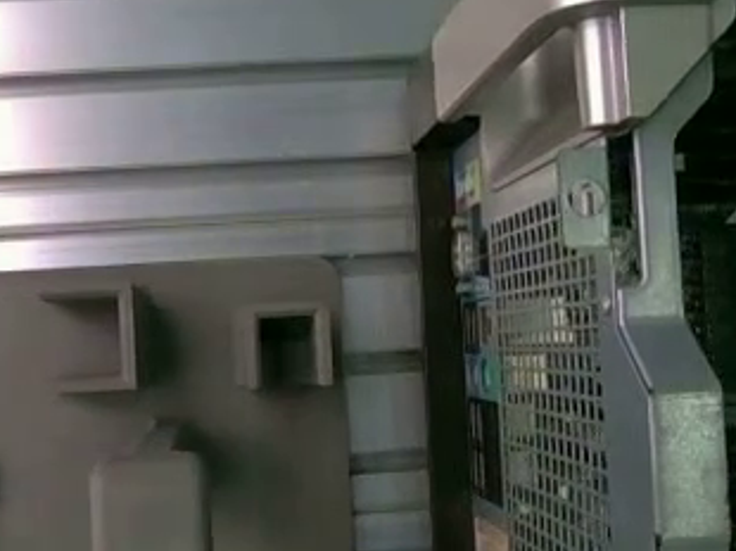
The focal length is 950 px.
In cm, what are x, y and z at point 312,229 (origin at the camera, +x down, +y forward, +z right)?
(-1.8, 38.1, -2.3)

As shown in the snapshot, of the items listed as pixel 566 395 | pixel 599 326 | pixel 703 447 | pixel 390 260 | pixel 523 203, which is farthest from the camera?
pixel 390 260

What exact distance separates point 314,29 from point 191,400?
157 millimetres

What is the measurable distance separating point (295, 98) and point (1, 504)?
19.9cm

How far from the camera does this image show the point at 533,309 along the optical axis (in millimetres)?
294

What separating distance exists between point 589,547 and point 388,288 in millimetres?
153

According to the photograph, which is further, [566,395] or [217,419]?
[217,419]

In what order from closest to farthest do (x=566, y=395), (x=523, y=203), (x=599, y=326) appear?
(x=599, y=326)
(x=566, y=395)
(x=523, y=203)

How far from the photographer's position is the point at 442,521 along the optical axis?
0.364m

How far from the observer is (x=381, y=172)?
1.270 feet

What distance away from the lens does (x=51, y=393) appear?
1.155 ft

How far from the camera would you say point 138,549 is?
220 millimetres

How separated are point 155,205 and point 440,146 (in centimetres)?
11.4

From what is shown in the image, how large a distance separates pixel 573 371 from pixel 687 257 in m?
0.141

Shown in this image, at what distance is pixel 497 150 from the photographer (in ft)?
1.075

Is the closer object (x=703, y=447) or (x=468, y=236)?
(x=703, y=447)

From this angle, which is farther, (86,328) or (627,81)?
(86,328)

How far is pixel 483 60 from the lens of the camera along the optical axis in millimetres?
280

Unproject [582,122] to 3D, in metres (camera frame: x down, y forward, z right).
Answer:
(-0.037, 0.237, 0.051)

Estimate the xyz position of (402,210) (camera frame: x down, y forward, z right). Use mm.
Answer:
(-26, 387, 13)

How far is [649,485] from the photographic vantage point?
220 mm

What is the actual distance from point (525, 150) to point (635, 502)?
0.116m

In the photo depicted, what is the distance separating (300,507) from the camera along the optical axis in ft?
1.201
